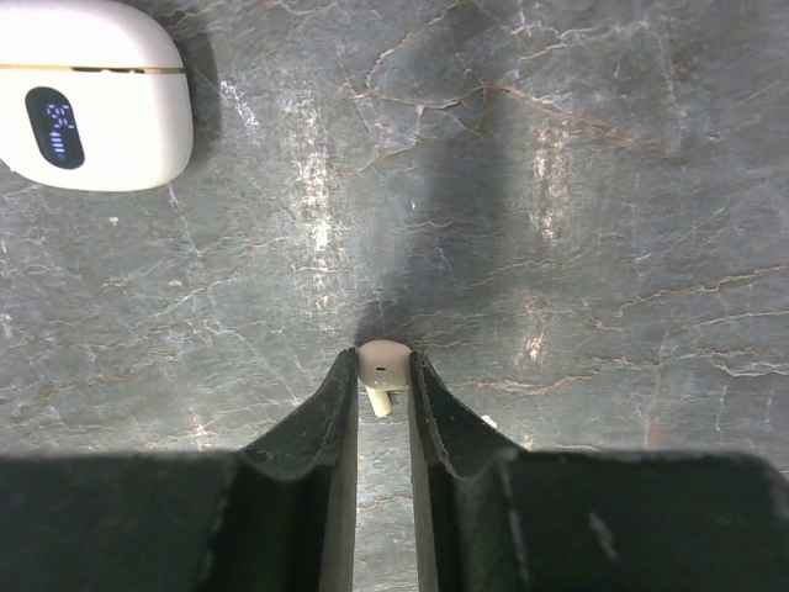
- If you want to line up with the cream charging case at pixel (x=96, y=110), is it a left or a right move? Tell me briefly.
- Left.
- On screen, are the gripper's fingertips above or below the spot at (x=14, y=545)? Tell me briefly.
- The gripper's fingertips appear above the spot at (x=14, y=545) in the picture.
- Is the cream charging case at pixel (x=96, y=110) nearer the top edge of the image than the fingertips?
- Yes.
